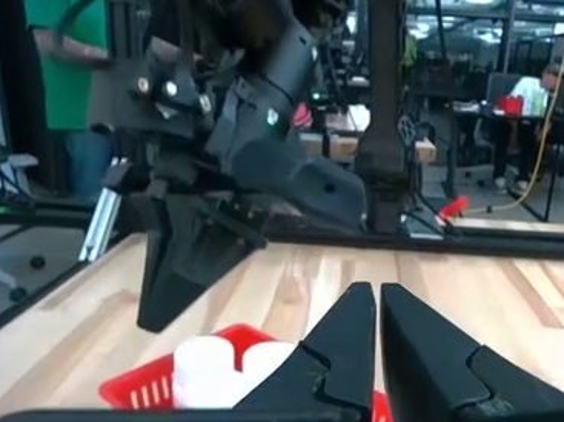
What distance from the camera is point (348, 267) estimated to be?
24.78 inches

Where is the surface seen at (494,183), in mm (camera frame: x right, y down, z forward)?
(1695, -224, 3847)

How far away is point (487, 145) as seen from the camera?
3.803 m

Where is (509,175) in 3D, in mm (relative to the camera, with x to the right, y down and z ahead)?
(1800, -283, 3796)

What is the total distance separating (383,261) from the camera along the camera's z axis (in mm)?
654

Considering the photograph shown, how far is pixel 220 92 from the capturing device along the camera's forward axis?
28.8 cm

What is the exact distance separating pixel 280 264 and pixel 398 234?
0.180 metres

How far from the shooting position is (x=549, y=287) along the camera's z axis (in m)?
0.575

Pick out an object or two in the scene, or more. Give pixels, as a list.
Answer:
- green shirt [74, 28]

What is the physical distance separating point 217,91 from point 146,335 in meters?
0.270

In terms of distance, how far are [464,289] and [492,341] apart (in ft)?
0.386

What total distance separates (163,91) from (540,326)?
17.04 inches

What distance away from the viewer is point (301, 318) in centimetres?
50.3

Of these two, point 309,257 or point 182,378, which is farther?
point 309,257

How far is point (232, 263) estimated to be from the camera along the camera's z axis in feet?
0.966

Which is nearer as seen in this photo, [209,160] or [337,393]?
[337,393]

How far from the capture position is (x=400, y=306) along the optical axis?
0.090 m

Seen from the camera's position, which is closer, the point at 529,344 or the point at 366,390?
the point at 366,390
